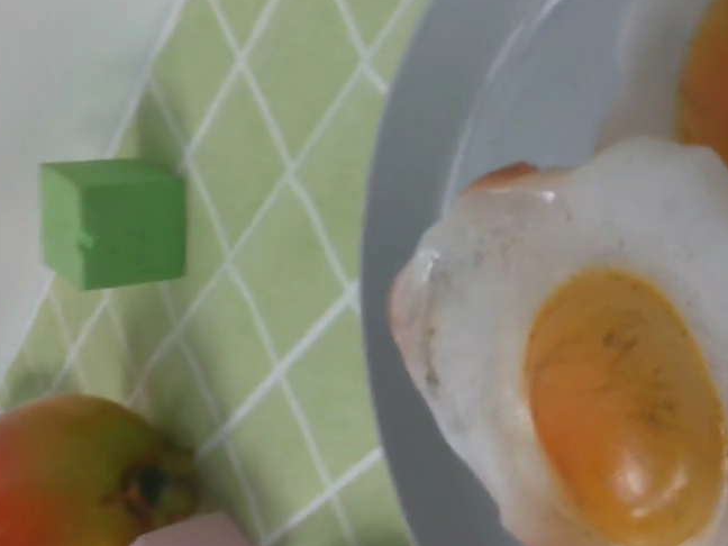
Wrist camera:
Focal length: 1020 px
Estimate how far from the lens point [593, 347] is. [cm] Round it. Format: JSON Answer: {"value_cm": 13}
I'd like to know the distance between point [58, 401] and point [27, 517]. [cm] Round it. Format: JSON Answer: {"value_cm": 4}
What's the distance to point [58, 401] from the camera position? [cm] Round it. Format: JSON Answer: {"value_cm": 36}
